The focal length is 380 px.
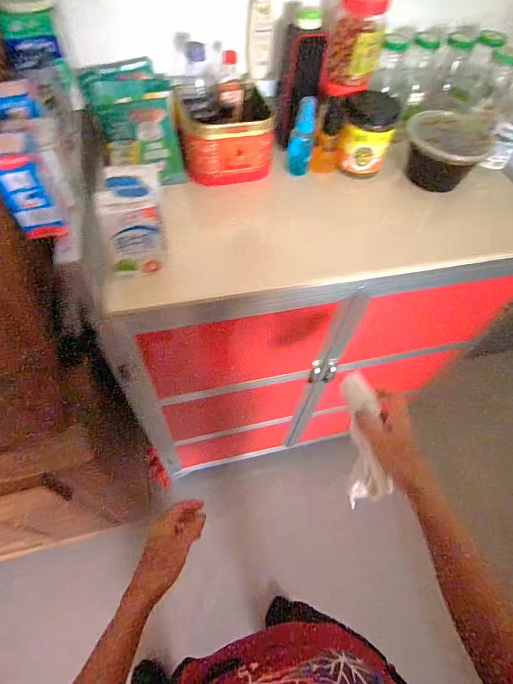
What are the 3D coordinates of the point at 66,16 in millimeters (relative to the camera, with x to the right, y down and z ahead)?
(-278, -475, 555)

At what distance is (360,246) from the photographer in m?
0.832

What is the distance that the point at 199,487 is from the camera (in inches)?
51.59

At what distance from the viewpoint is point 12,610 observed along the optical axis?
4.109ft

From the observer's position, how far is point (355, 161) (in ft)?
2.135

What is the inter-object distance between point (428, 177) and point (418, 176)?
0.018 metres

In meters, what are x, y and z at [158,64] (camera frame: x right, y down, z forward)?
(-0.166, -0.471, 0.646)

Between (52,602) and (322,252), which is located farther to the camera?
(52,602)

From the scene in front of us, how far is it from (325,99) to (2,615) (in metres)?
1.703

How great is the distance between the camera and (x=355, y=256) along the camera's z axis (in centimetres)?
85.3

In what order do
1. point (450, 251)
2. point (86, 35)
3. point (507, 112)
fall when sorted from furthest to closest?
point (450, 251) → point (507, 112) → point (86, 35)

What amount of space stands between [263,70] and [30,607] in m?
1.690

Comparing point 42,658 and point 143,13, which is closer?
point 143,13

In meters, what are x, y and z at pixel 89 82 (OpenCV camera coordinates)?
(-0.258, -0.402, 0.588)

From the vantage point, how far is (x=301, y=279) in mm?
918

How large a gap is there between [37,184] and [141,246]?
0.137 m

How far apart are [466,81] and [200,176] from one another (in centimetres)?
50.0

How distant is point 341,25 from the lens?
58.2 centimetres

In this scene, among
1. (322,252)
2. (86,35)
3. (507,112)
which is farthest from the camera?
(322,252)

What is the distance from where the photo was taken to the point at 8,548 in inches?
37.94

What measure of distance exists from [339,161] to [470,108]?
26.5 centimetres

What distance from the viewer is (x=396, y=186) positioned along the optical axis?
72.4 centimetres

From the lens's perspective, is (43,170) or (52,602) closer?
(43,170)
